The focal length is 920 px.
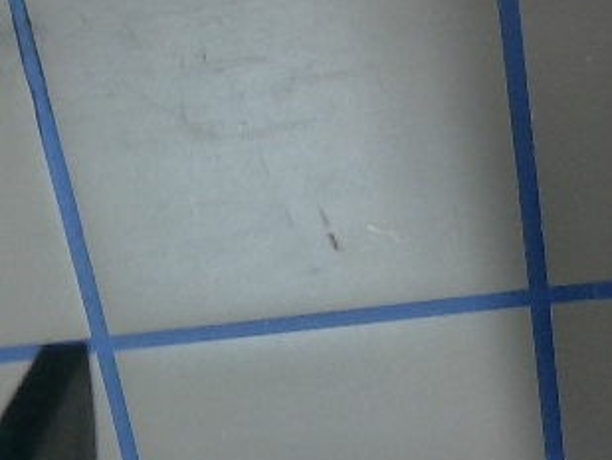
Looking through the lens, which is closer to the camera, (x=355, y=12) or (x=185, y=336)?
(x=355, y=12)

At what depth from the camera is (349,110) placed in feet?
1.510

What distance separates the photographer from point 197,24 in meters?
0.458

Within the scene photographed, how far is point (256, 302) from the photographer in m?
0.492

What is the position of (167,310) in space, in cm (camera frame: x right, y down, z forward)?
(-7.5, 4.3, 49.9)

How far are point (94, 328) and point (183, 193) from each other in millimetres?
92

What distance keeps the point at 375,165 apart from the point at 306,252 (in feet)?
0.194

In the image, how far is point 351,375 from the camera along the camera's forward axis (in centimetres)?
49.8

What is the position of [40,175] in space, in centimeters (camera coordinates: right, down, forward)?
(-14.0, -2.9, 48.1)

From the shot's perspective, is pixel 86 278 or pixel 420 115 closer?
pixel 420 115

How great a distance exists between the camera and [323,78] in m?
0.457

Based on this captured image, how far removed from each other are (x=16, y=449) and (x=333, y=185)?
36.7cm

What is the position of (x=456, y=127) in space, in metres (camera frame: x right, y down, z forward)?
(0.075, -0.051, 0.458)

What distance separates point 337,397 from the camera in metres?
0.501

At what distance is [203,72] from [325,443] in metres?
0.211

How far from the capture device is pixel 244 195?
0.478 meters

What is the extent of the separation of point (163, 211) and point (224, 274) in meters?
0.047

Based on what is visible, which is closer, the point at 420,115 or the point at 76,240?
the point at 420,115

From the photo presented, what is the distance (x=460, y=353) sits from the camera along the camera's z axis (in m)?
0.489

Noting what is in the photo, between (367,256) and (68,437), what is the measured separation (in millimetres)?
362

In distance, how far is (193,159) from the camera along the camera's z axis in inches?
18.74
